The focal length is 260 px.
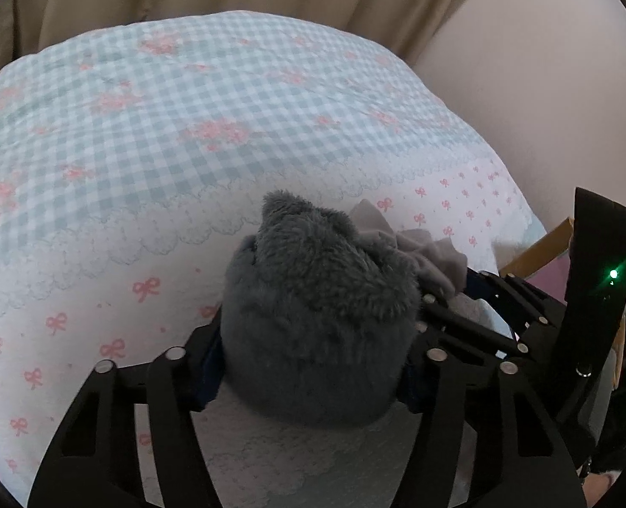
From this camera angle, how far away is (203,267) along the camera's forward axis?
0.12 metres

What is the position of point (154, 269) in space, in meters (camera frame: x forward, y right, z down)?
(0.113, -0.079, 0.009)

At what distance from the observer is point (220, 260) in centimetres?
13.1

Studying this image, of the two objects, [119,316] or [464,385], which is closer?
[464,385]

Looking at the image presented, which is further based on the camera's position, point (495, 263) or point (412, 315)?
point (495, 263)

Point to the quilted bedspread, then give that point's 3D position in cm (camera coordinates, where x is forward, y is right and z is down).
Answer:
[146,146], at (14.5, -11.8, -7.5)

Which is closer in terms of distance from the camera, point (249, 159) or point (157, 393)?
point (157, 393)

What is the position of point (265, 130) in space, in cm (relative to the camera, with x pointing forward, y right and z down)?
(19.7, -4.0, -10.3)

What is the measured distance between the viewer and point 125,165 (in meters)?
0.13

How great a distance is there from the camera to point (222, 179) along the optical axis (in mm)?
157

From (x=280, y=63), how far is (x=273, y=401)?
0.34 m

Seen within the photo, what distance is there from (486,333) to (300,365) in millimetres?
105

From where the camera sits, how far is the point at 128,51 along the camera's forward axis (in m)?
0.17

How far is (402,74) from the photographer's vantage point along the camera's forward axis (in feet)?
1.43

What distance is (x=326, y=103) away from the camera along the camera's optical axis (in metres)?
0.26

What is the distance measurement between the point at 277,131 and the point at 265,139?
0.02 meters

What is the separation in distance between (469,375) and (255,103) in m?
0.25

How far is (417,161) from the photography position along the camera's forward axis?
0.879ft
